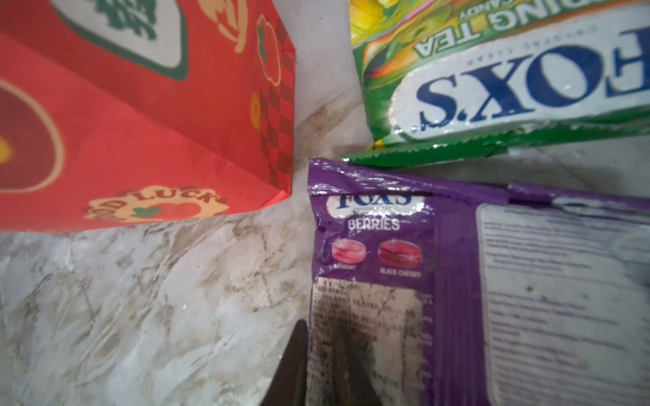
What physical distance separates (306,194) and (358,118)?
0.06 metres

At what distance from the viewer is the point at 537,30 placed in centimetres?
8.3

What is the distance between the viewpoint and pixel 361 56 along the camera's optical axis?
13.2 centimetres

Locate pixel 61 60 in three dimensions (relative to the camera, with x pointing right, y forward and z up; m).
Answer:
(-0.049, 0.043, 0.025)

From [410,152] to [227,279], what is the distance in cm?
12.9

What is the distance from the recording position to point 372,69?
0.387 feet

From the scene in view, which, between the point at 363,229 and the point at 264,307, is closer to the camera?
the point at 363,229

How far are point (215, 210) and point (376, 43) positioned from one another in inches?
5.06

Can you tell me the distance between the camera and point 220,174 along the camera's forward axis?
0.10 m

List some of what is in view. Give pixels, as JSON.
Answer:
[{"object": "purple packet", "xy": [457, 280]}]

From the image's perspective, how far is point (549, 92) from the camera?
79 mm

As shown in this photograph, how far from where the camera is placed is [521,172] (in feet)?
0.35

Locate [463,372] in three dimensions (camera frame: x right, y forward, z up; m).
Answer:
(0.046, 0.073, -0.051)

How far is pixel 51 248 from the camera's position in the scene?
0.711ft

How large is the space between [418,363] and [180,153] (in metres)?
0.10

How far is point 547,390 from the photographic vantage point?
6.6 cm

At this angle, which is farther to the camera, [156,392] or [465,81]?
[156,392]
